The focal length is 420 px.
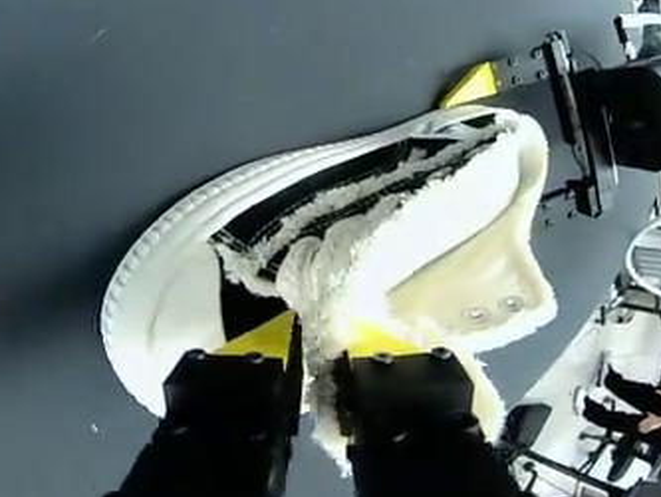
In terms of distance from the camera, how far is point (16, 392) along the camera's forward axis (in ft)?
0.494

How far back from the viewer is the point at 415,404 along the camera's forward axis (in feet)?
0.254

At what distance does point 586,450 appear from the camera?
2.698m

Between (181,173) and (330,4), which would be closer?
(181,173)

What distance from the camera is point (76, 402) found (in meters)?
0.167

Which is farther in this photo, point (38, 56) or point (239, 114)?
point (239, 114)

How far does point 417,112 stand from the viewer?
239 millimetres

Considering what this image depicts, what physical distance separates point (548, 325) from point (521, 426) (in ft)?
5.775

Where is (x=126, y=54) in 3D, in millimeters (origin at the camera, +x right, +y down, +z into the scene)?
(-90, -81, 153)

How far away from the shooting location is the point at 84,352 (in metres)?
0.166

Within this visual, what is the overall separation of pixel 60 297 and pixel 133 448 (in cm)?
8.9

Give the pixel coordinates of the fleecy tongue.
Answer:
(312, 293)

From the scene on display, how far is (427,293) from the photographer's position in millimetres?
199

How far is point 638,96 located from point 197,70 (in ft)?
0.821

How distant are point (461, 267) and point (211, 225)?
0.124 meters

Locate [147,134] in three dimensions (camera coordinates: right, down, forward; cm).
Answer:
(-8.0, -4.7, 16.5)

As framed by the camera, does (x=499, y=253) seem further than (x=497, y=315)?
Yes

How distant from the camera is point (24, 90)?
0.437ft
